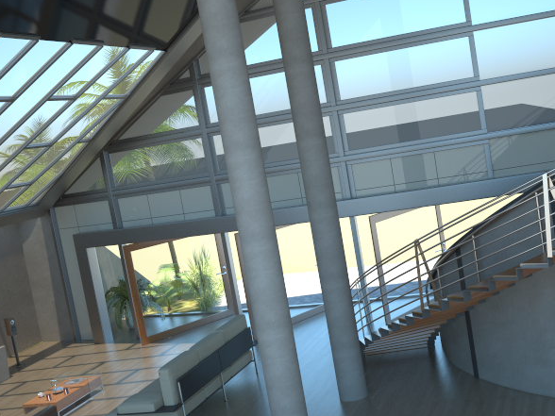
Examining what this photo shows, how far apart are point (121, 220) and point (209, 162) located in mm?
2440

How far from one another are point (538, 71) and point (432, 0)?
208 cm

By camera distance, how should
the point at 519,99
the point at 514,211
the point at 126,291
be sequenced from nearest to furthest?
the point at 514,211 → the point at 519,99 → the point at 126,291

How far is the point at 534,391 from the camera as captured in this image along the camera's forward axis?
9837 millimetres

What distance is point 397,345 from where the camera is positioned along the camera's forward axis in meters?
12.1

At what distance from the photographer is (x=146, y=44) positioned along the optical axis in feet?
43.3

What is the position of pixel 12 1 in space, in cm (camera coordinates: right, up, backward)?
(-293, 229, -952)

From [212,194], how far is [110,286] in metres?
4.99

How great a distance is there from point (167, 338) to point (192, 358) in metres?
5.59

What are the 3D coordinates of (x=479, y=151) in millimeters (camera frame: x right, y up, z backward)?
(3379, 945, -13843)

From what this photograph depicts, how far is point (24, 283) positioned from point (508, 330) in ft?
37.8

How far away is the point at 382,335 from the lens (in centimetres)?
1035

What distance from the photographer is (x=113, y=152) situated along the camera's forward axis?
54.2 feet

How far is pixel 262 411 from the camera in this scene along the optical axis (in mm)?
11040

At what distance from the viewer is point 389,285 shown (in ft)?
46.8

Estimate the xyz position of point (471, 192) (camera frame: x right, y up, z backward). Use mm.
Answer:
(3202, 249, -13683)

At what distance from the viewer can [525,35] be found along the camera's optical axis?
13443 millimetres

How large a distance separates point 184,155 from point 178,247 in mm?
2139

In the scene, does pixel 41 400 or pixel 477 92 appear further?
pixel 477 92

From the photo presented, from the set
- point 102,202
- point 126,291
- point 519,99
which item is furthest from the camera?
point 126,291

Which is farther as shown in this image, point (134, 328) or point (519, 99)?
point (134, 328)

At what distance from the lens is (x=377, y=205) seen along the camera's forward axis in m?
14.2
